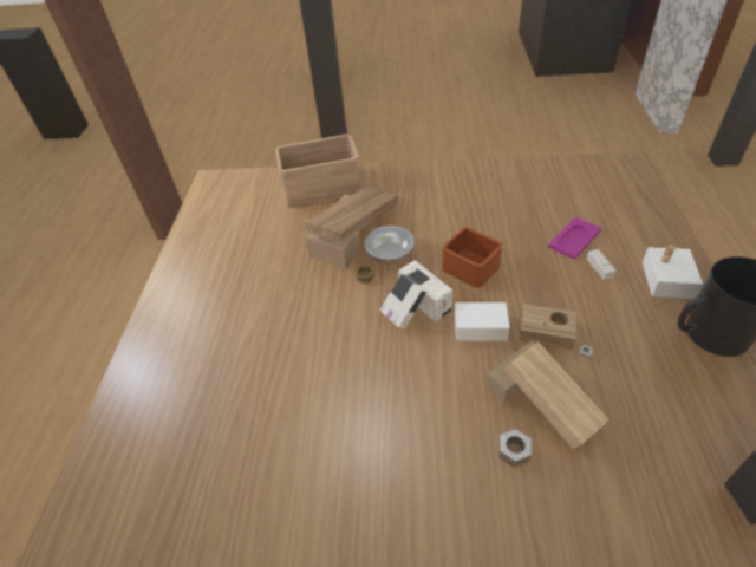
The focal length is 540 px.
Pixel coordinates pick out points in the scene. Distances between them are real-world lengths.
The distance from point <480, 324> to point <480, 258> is 7.0 in.
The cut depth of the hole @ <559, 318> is 0.9 in.
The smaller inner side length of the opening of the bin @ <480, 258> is 2.5 in.
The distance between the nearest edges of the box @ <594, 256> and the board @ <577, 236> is 0.6 in.
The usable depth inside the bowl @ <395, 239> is 1.0 in.
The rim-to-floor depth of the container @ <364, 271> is 0.4 in.
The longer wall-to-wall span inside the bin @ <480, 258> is 2.8 in.
